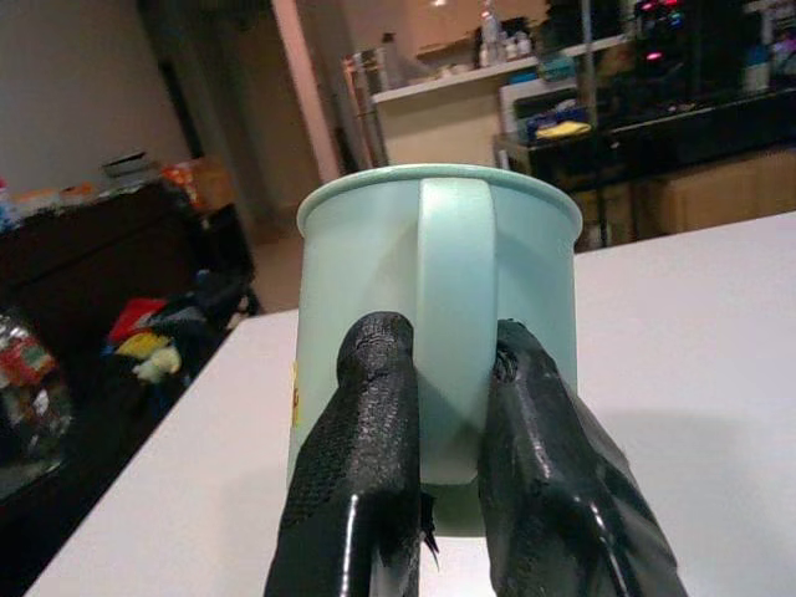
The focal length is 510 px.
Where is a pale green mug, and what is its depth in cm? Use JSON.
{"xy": [454, 248], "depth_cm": 8.4}
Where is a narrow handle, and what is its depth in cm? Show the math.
Position in the image: (457, 273)
Edges: (455, 178), (455, 484)
Apparent span = 484 - 178 = 306 px
Real span: about 5.2 cm
Depth = focal length * real span / apparent span = 510 * 5.2 / 306 = 8.7 cm
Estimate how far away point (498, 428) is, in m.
0.072
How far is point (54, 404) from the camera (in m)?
1.130
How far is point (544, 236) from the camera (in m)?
0.117
